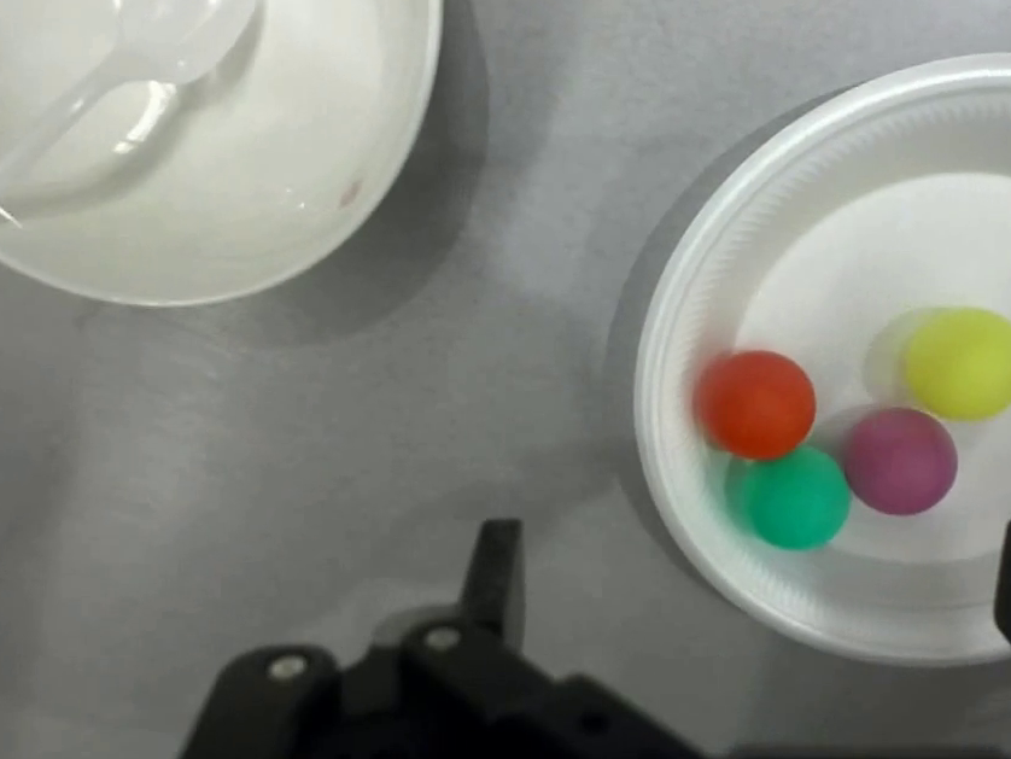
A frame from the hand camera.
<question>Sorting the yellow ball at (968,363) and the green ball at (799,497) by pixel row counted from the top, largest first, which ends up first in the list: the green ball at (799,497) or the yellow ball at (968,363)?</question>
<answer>The green ball</answer>
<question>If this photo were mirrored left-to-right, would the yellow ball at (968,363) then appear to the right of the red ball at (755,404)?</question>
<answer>No</answer>
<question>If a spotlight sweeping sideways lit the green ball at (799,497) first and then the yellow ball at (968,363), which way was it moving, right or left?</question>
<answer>Right</answer>
